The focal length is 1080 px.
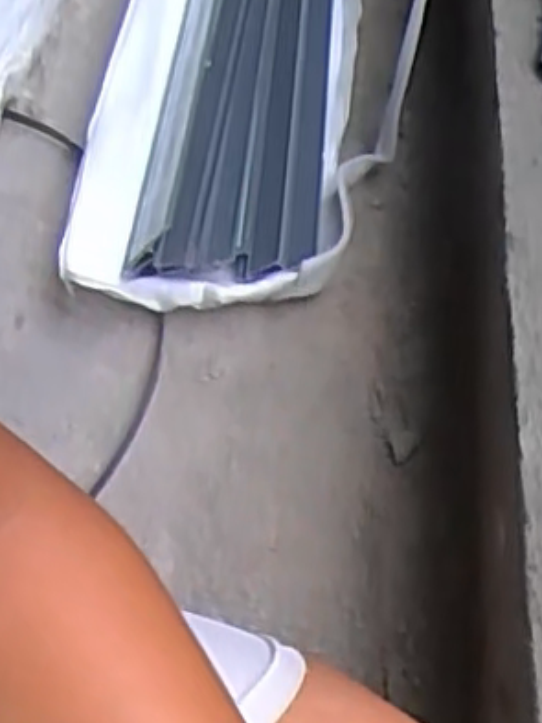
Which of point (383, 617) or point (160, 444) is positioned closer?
point (383, 617)

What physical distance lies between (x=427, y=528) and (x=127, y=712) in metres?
0.552

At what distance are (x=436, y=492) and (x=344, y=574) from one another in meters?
0.107

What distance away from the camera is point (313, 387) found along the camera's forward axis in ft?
3.387

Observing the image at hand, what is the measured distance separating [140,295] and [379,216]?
284mm

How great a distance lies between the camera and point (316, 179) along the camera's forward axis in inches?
46.51

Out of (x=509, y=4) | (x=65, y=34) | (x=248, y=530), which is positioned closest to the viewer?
(x=248, y=530)

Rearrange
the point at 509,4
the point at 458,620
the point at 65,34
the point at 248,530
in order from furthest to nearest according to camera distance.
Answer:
1. the point at 65,34
2. the point at 509,4
3. the point at 248,530
4. the point at 458,620

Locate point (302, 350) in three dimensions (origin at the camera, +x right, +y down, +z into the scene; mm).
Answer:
(31, -11, 1066)

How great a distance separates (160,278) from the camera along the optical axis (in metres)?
1.061

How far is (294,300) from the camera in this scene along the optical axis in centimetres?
108.3

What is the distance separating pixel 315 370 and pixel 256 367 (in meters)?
0.057

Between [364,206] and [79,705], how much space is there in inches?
33.81

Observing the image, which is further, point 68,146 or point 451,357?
point 68,146

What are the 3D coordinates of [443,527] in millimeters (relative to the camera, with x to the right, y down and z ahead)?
(145, 138, 900)

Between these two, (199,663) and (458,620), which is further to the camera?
(458,620)

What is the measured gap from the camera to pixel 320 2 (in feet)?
4.744

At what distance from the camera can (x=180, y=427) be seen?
100.3cm

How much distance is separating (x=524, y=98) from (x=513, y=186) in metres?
0.097

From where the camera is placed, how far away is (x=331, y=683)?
526mm

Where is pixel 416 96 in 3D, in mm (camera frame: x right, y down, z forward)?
(180, -328, 1332)

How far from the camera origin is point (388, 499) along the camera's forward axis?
0.941 meters

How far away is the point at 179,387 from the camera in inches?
40.61
